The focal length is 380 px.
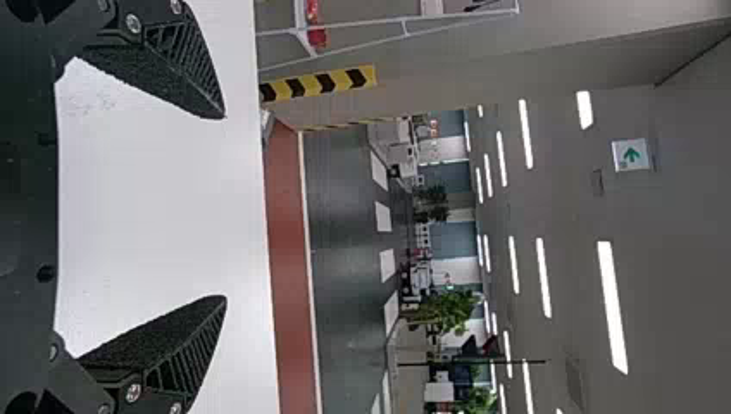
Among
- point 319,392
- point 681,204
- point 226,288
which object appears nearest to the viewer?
point 226,288

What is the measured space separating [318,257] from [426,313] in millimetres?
5881

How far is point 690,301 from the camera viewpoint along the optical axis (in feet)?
8.212

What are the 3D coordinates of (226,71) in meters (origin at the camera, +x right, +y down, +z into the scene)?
(-0.206, -0.191, 0.531)

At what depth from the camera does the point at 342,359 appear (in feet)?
12.592

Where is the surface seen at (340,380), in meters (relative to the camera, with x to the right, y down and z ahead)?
(-0.301, 1.725, 3.679)

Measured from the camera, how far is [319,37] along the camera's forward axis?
2081mm

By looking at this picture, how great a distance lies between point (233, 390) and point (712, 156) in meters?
2.822

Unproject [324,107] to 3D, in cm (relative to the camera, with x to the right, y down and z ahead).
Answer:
(-31.5, -66.7, 255.8)

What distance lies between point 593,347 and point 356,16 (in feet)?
14.224

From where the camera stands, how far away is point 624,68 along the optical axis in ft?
7.574

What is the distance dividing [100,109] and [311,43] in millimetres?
1932

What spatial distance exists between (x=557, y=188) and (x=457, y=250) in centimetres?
500.1

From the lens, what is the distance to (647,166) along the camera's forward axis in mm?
2696

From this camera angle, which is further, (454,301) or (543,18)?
(454,301)

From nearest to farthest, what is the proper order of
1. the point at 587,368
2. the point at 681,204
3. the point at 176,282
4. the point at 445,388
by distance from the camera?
the point at 176,282 → the point at 681,204 → the point at 587,368 → the point at 445,388

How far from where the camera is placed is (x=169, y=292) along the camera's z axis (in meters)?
0.379

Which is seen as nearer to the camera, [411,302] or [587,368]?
[587,368]

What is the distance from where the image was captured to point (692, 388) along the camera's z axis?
2.584 m

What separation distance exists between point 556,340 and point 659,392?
2.899 m

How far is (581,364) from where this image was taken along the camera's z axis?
4.681m

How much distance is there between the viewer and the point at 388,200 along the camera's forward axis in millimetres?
8660

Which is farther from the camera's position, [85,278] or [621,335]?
[621,335]
